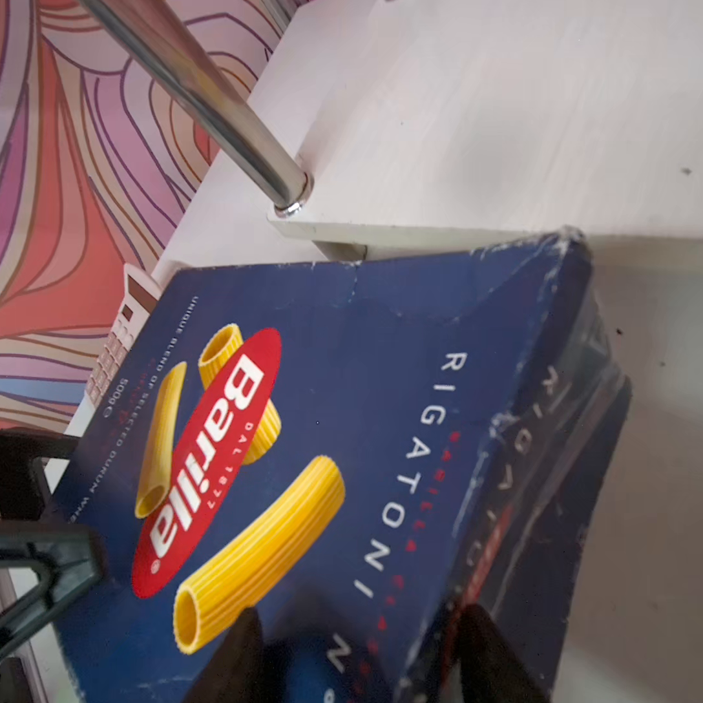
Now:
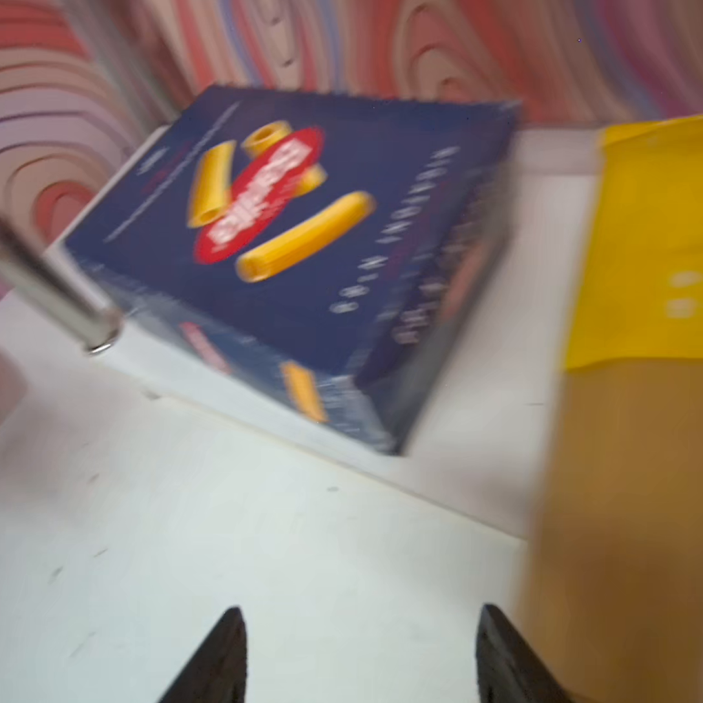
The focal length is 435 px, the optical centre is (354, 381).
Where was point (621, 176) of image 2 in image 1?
out of view
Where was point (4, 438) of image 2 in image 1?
hidden
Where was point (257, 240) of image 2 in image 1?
moved
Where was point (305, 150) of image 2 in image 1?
moved
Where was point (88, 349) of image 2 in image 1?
[282, 211]
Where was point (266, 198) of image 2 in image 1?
moved
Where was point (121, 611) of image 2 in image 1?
hidden
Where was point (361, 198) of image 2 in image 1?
moved
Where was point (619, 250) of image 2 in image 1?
out of view
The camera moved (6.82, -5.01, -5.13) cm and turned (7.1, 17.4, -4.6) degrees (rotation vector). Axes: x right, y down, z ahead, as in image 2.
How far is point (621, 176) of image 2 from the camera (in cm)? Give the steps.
Match in image 1: out of view, so can't triangulate
Depth by eye ≈ 21.7 cm
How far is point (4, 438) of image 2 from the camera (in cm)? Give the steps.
Match in image 1: hidden, so can't triangulate
Depth by eye ≈ 38.5 cm
